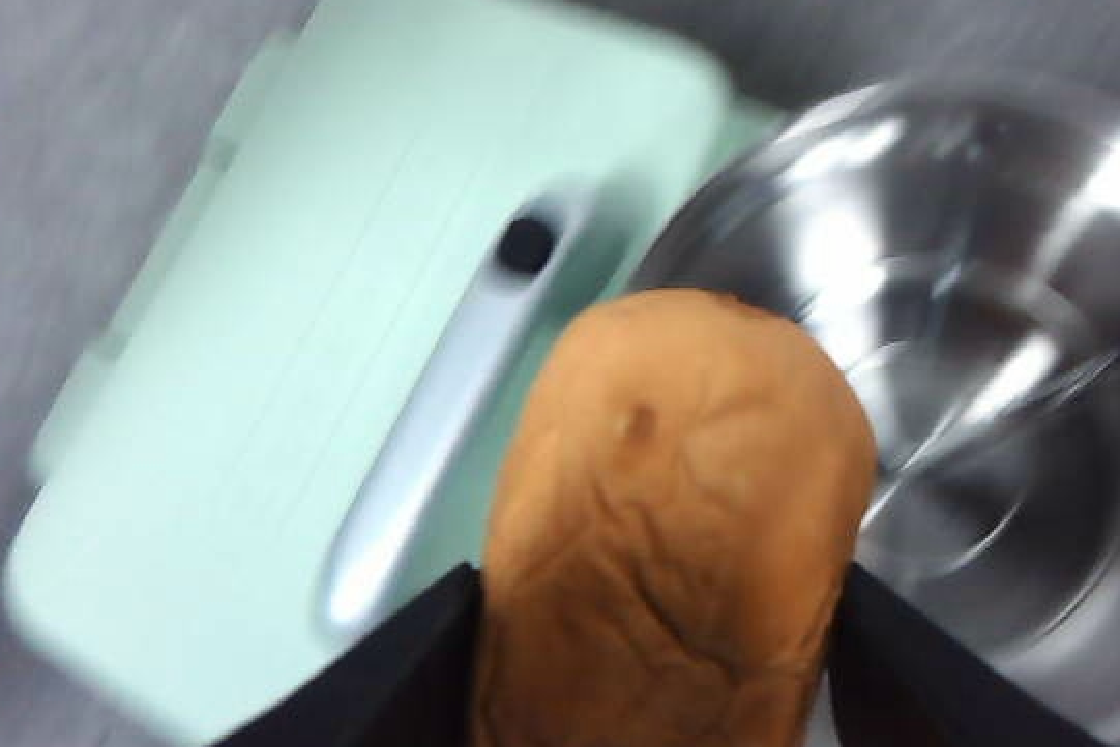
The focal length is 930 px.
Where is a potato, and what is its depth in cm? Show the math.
Position in the image: (671, 559)
Endpoints: (483, 556), (825, 642)
Size in pixels = √((825 − 483)² + (642 − 556)²) = 353 px
Physical size ≈ 4.0 cm
Distance from the camera = focal length × physical size ÷ size in pixels = 930 × 4.0 ÷ 353 = 10.5 cm
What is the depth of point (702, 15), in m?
0.402
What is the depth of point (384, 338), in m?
0.291
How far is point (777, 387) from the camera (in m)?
0.107
